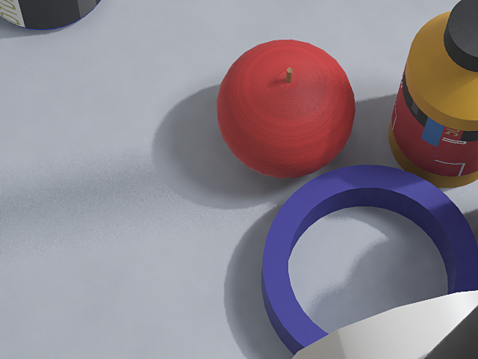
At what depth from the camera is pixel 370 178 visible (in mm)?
651

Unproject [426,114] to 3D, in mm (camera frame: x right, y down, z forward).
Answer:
(82, -29, 615)

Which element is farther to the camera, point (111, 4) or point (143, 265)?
point (111, 4)

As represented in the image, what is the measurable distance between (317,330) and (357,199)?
7.3 cm

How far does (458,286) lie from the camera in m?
0.63

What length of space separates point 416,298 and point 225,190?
0.10m

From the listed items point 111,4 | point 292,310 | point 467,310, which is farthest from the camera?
point 111,4

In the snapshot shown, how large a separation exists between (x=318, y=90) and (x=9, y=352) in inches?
7.26

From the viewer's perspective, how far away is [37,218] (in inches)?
26.25

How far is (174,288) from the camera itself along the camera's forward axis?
2.147 feet

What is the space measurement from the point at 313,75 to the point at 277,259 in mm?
85

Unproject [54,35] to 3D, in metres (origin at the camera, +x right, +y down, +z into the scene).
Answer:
(-0.092, -0.072, 0.704)

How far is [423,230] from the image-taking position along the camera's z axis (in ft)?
2.19

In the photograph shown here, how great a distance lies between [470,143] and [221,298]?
0.443 feet

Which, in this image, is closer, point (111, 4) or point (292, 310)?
point (292, 310)

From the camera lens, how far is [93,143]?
2.236 feet

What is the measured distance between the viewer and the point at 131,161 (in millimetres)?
678

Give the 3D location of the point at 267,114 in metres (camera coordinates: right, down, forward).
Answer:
(0.013, -0.029, 0.627)

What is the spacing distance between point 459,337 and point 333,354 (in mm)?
82

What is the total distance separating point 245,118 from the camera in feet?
2.07

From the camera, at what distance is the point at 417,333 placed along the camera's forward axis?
1.468 ft

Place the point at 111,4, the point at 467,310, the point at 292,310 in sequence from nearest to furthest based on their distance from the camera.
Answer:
the point at 467,310 < the point at 292,310 < the point at 111,4

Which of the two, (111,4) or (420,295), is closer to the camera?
(420,295)
